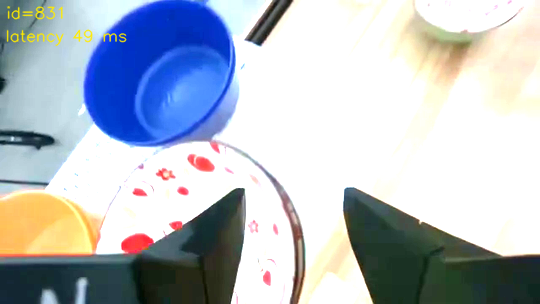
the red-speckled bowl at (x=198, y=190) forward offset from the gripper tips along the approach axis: 0.073 m
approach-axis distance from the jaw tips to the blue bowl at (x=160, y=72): 0.161 m
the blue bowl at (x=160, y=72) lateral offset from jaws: left by 0.112 m
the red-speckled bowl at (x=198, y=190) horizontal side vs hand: left
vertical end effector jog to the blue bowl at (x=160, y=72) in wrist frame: up by 0.041 m
